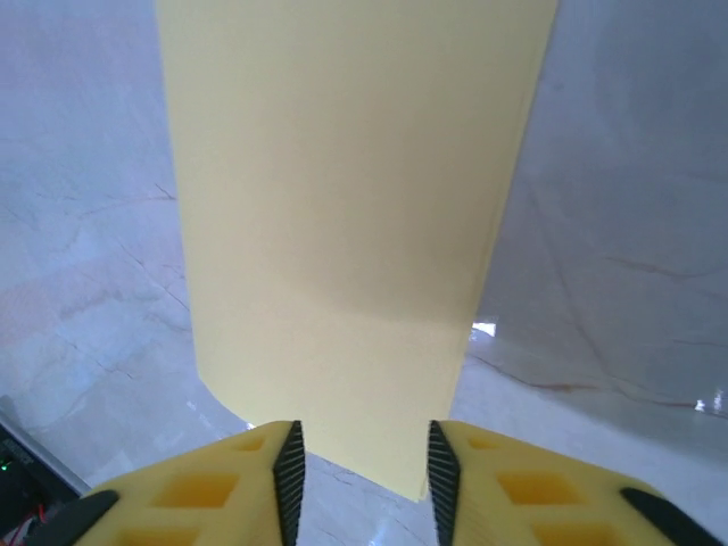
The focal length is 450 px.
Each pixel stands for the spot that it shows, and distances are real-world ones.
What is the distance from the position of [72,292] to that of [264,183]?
0.15m

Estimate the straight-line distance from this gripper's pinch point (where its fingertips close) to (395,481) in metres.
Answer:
0.05

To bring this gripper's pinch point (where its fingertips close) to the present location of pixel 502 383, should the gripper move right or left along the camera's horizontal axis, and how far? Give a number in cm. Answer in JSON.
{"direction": "right", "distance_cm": 3.2}

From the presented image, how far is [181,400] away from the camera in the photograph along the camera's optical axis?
0.20 meters

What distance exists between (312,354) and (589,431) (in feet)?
0.25

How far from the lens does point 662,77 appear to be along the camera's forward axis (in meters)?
0.07

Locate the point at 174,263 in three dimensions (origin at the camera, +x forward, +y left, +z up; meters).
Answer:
(0.158, 0.065, 0.004)

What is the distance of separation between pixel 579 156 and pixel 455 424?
0.05 metres

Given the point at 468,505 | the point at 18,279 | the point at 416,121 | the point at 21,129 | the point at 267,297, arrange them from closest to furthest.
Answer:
the point at 468,505 → the point at 416,121 → the point at 267,297 → the point at 21,129 → the point at 18,279

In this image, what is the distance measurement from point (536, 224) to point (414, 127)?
1.22 inches

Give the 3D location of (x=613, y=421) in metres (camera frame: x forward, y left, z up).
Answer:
(0.092, -0.053, -0.030)

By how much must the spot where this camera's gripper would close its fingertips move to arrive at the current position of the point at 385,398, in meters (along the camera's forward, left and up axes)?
(0.033, -0.006, 0.000)

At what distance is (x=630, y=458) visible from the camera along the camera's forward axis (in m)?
0.09

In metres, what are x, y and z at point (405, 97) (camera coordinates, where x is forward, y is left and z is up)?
(0.090, -0.009, 0.036)

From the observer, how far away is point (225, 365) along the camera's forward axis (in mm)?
165

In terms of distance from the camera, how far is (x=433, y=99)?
8.7cm

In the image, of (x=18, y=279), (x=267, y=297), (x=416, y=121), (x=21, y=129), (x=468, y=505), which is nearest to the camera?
(x=468, y=505)

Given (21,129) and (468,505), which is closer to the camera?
(468,505)

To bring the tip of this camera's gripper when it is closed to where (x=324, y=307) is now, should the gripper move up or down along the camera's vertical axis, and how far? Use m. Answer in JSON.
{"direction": "up", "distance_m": 0.026}

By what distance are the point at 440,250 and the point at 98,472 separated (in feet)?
1.08

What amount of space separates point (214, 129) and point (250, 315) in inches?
2.29

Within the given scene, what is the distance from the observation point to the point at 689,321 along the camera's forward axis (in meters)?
0.08

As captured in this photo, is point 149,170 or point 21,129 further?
point 21,129

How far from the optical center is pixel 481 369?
104 mm

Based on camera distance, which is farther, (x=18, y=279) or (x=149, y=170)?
(x=18, y=279)

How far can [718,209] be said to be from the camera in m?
0.07

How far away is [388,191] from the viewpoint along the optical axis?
10.0 cm
